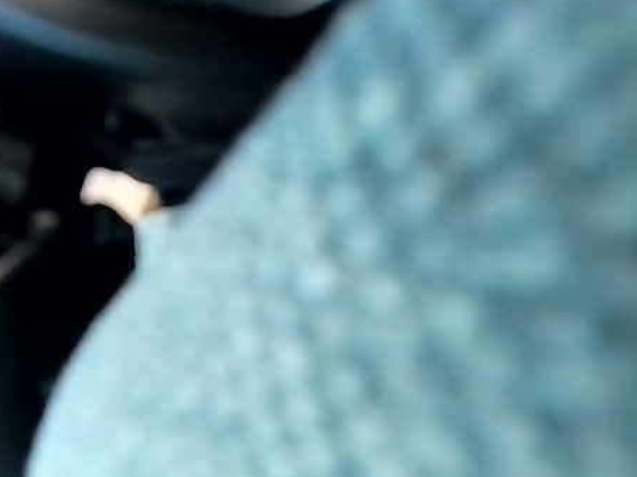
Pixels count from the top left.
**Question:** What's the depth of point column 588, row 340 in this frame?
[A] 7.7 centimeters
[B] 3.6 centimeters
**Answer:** B

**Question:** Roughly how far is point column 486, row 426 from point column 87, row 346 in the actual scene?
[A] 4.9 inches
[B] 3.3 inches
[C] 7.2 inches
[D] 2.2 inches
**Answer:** D

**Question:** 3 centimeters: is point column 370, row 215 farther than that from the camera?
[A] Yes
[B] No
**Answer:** A

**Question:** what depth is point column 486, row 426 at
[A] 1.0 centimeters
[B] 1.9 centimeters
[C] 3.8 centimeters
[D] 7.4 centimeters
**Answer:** C

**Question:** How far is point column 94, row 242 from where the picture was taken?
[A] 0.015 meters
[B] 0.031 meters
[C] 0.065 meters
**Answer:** C

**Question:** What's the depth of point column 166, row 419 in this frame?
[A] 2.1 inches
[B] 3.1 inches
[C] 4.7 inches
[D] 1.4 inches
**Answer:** A

